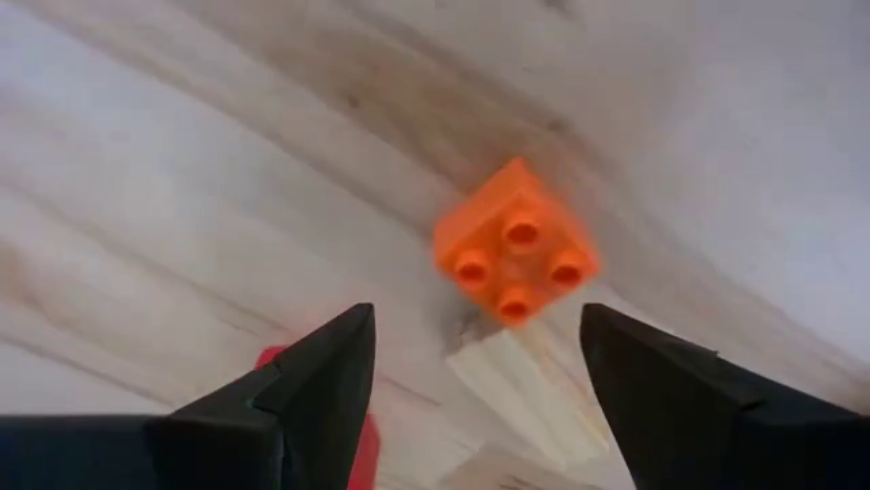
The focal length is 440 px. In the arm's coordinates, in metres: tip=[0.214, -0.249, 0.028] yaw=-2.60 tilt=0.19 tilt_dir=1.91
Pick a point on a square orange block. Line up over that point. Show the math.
Square orange block: at (514, 256)
Where the gripper would land: (485, 305)
Gap right in the picture ≈ 0.007 m
Gap up in the picture ≈ 0.015 m
Picture right, in the arm's axes = (cos(yaw), sin(yaw)) = (cos(-2.60), sin(-2.60)) = (-0.857, -0.516)
Picture up, in the arm's axes = (-sin(yaw), cos(yaw)) = (0.516, -0.857)
Move = gap right × picture right + gap up × picture up = 0.007 × (-0.857, -0.516) + 0.015 × (0.516, -0.857) = (0.002, -0.016) m
Target = tip + move = (0.214, -0.249) + (0.002, -0.016) = (0.216, -0.265) m
Distance to move = √(0.002² + (-0.016)²) = 0.016 m
Lined up to begin with (within 0.02 m)? 0.016 < 0.02, so yes
